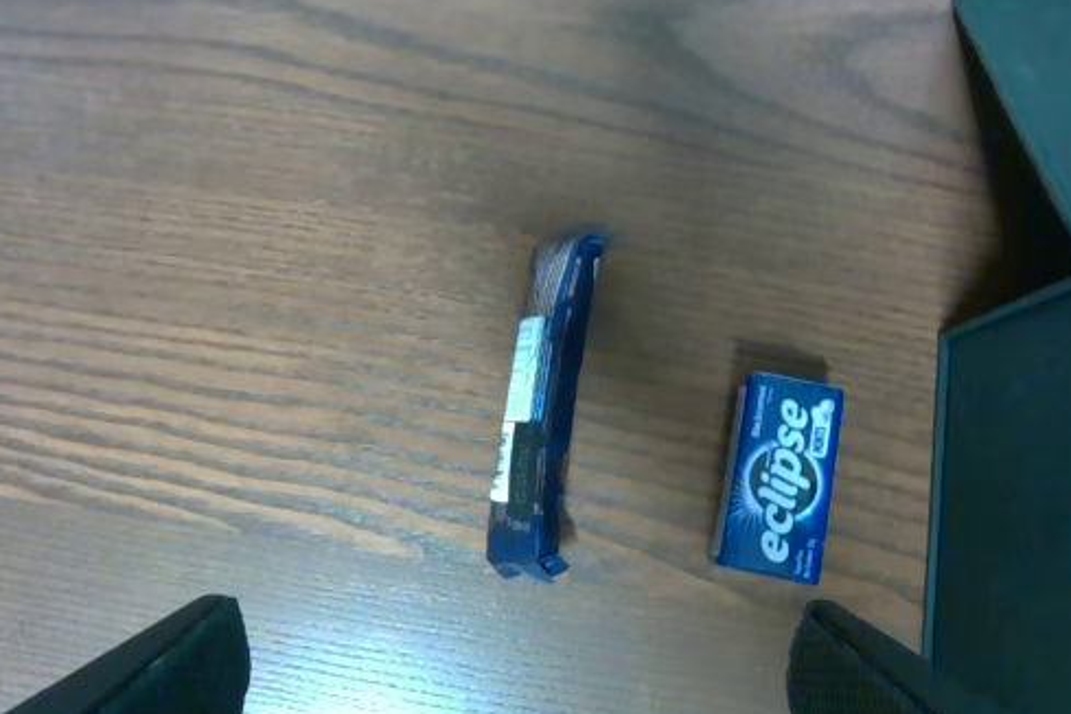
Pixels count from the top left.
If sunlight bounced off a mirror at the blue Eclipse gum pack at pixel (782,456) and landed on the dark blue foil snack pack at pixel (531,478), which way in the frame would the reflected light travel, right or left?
left
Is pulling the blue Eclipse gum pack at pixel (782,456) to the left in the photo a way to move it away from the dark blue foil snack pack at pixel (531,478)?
no
